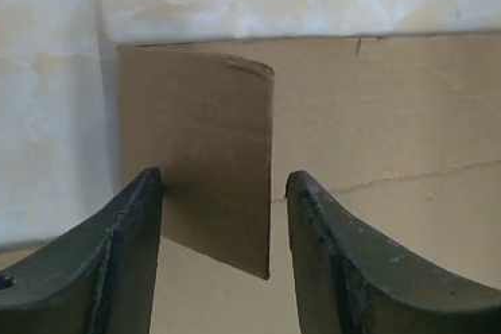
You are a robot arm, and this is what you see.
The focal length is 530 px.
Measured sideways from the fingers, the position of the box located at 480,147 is 0.114 m to the right.
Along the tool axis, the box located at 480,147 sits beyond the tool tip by 0.064 m.
